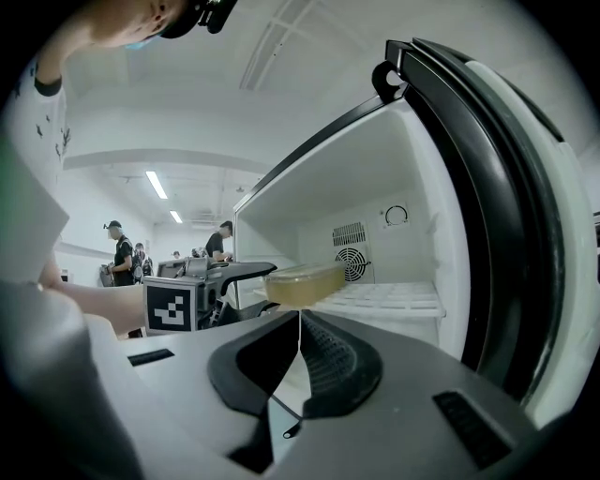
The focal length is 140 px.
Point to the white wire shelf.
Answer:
(394, 299)

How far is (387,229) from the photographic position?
10.54 inches

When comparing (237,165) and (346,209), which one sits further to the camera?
(237,165)

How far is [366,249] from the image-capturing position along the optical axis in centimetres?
30.0

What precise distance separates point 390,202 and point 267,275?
0.276m

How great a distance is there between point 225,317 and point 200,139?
5.256 feet

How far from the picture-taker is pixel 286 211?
312mm

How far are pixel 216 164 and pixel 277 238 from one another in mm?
1387

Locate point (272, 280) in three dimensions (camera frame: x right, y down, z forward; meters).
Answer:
(-0.044, 0.062, 0.209)

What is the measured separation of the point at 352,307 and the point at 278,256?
0.271 m

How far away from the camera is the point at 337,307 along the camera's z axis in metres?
0.157

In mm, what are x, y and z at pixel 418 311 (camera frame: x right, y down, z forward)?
(109, 67, 101)

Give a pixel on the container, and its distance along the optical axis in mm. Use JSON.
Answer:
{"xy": [303, 281], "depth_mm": 192}

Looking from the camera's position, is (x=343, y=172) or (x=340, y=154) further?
(x=343, y=172)

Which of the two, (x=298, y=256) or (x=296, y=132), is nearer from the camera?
(x=298, y=256)

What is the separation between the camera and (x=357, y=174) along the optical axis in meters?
0.186

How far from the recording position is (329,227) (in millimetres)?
370

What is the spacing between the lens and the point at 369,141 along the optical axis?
0.128m

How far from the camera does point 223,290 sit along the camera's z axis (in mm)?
178
